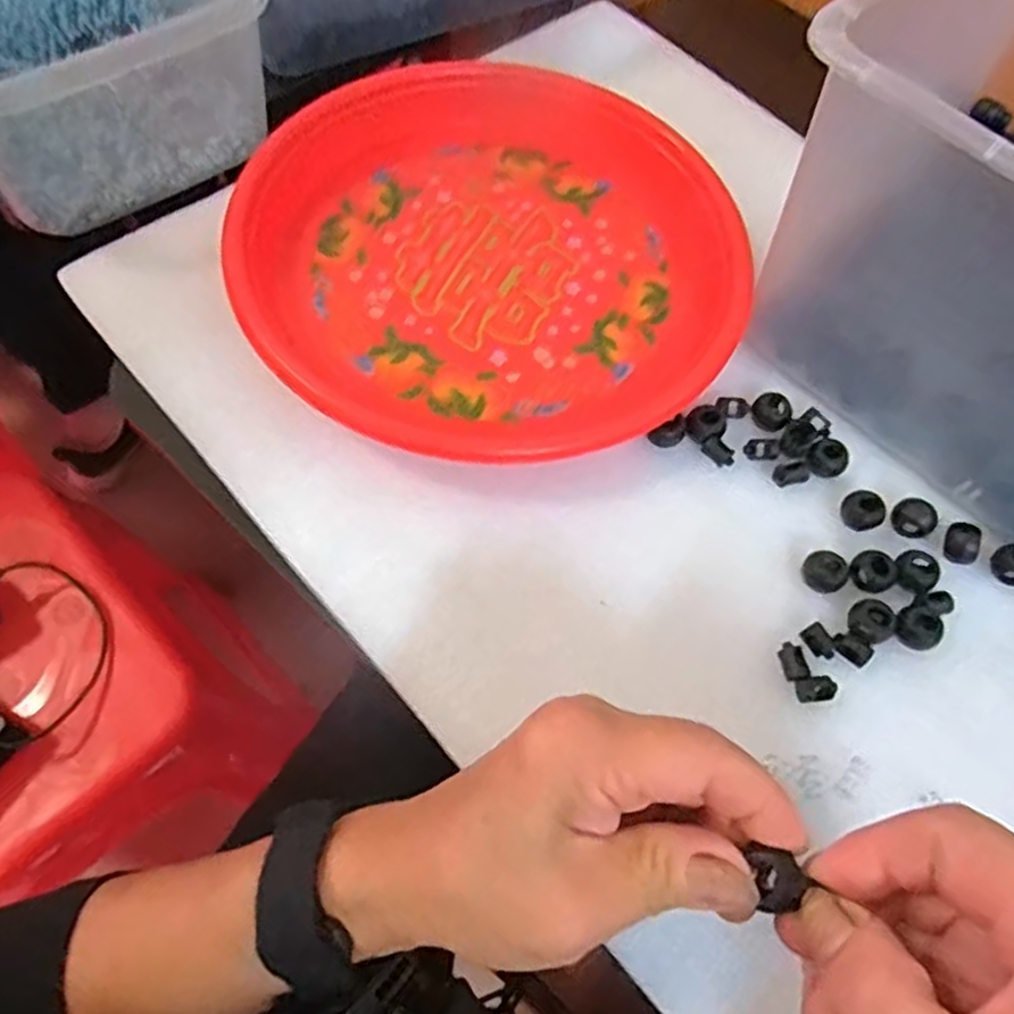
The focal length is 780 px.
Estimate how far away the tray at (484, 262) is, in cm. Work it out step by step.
Opposite edges: (222, 262), (753, 262)
Physical size ~ 26.0 cm
Size in pixels = 753 - 222 = 531 px
Distance = focal length * physical size / size in pixels = 780 * 26.0 / 531 = 38.2 cm
